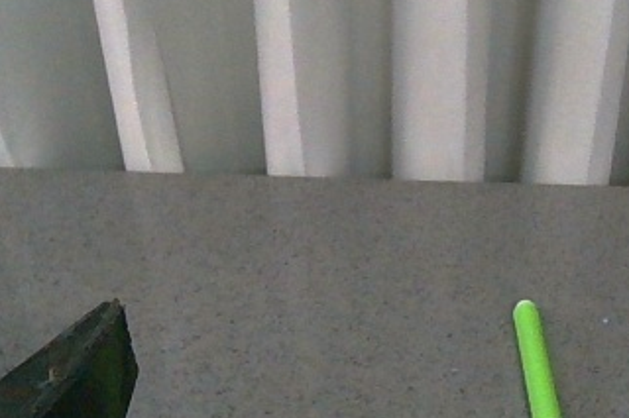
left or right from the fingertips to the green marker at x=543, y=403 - right
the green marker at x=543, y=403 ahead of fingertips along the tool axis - 22.2 centimetres
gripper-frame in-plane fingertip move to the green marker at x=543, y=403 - right by 8.1 centimetres and down by 26.0 centimetres
